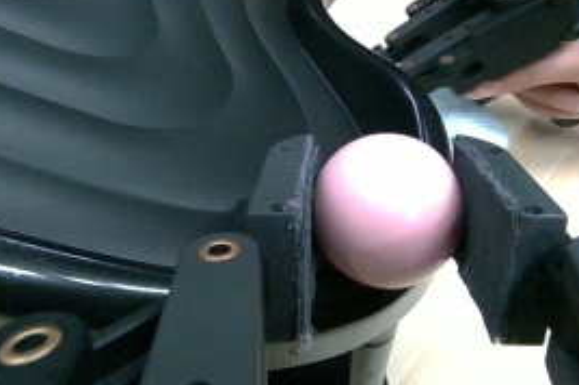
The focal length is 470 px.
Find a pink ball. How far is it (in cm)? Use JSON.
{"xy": [387, 208], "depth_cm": 8.5}
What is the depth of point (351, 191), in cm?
8.7
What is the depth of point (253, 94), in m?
0.162
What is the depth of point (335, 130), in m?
0.166
